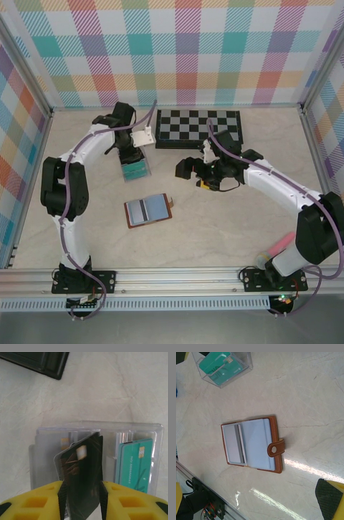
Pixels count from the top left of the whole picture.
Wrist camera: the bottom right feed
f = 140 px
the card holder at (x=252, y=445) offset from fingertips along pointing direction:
17.1 cm
